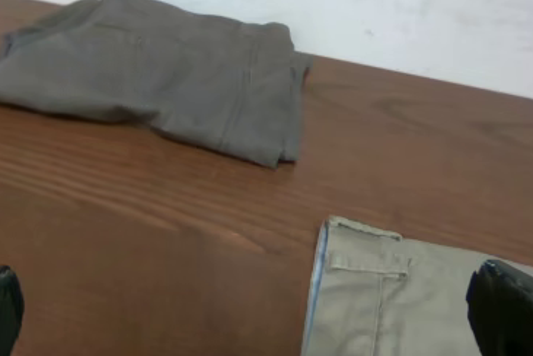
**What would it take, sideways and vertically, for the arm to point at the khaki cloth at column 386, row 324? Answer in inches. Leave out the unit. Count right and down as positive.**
3.2, 6.1

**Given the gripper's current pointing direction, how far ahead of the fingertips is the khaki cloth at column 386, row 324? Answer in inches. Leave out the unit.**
4.9

